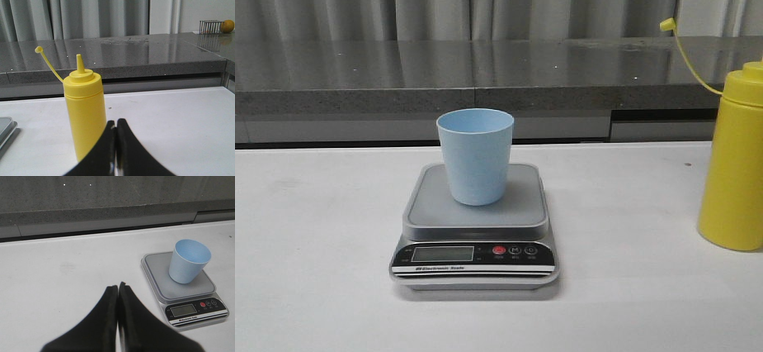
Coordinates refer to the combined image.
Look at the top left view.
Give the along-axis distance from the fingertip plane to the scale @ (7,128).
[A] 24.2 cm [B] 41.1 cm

[A] 24.2 cm

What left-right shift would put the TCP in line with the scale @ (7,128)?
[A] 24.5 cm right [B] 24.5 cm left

[B] 24.5 cm left

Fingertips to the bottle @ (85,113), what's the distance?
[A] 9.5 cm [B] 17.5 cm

[B] 17.5 cm

